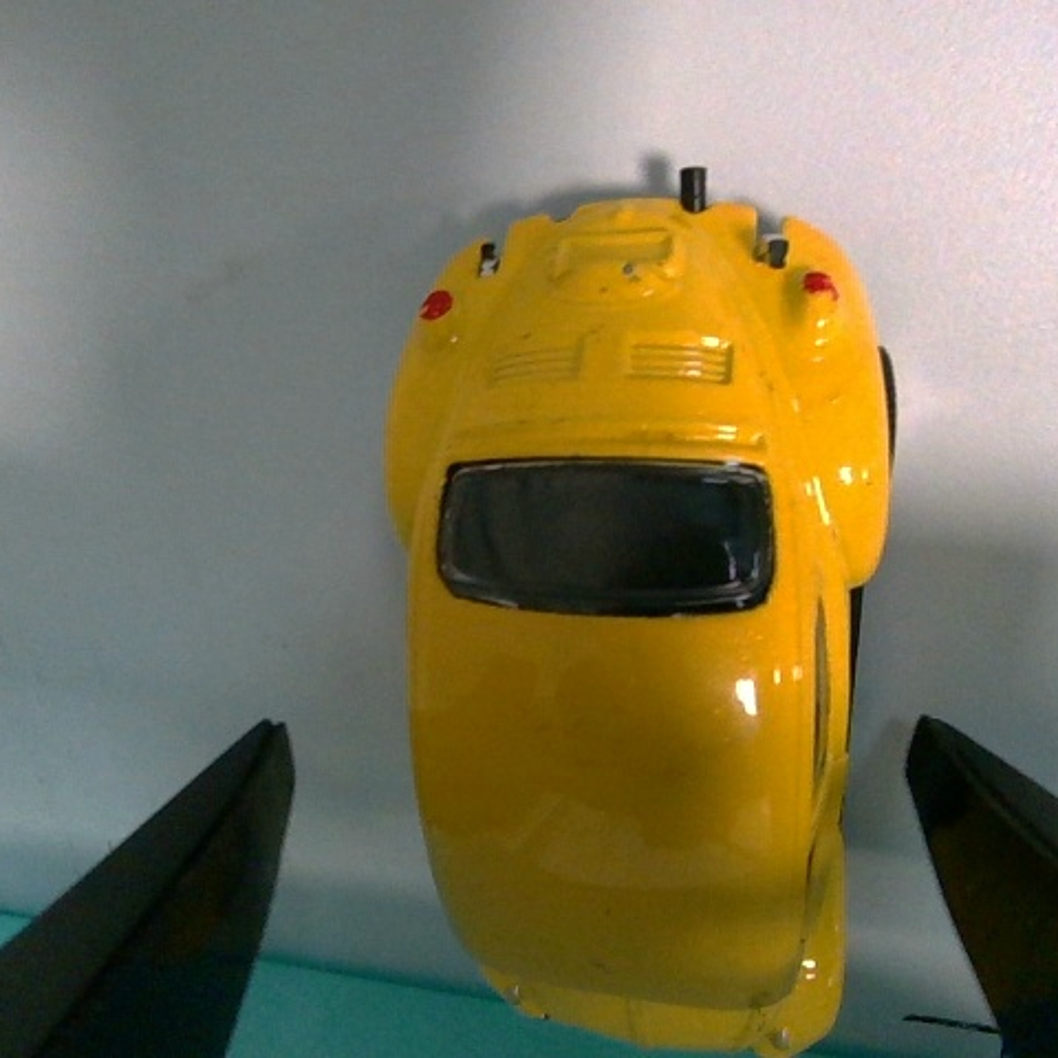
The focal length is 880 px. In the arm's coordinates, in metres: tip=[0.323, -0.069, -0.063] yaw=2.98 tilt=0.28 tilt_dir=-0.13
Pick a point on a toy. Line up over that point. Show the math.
Toy: at (629, 664)
Spot straight below the gripper: (583, 726)
Offset right in the picture ≈ 0.007 m
Offset up in the picture ≈ 0.028 m
Picture right, in the arm's axes = (cos(yaw), sin(yaw)) = (cos(2.98), sin(2.98)) = (-0.987, 0.161)
Picture up, in the arm's axes = (-sin(yaw), cos(yaw)) = (-0.161, -0.987)
Move = offset right × picture right + offset up × picture up = 0.007 × (-0.987, 0.161) + 0.028 × (-0.161, -0.987) = (-0.011, -0.027) m
Target = tip + move = (0.323, -0.069) + (-0.011, -0.027) = (0.312, -0.096) m
Distance to move = √((-0.011)² + (-0.027)²) = 0.029 m
Lined up already (within 0.02 m)? 0.029 ≥ 0.02, so no
